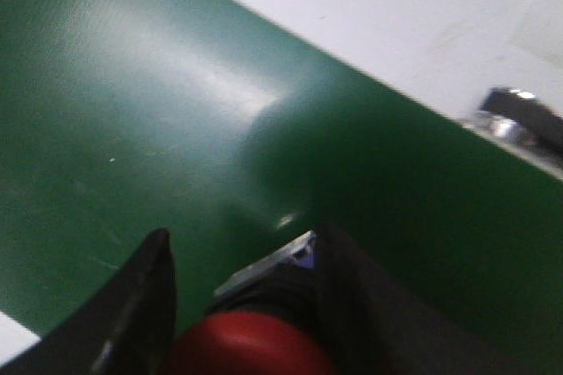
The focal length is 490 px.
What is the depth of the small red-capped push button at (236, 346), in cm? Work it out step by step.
Real span ≈ 2.8 cm
Opposite edges: (172, 346), (318, 346)
Span in pixels = 318 − 172 = 146 px
Distance from the camera = focal length × real span / span in pixels = 490 × 2.8 / 146 = 9.4 cm
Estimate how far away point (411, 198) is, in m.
0.17
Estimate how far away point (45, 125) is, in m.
0.19
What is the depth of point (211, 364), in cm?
9.2
